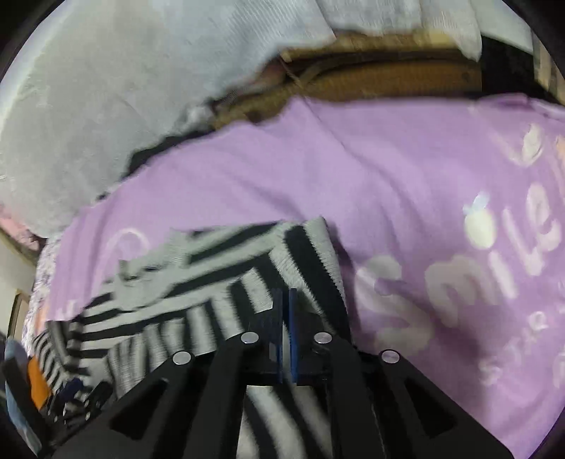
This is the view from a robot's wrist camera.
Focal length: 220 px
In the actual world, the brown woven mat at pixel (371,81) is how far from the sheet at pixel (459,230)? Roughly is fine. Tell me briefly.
Looks like 16 inches.

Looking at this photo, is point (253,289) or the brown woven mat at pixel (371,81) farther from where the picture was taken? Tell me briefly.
The brown woven mat at pixel (371,81), it's more distant.

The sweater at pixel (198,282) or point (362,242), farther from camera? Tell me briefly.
The sweater at pixel (198,282) is further away.

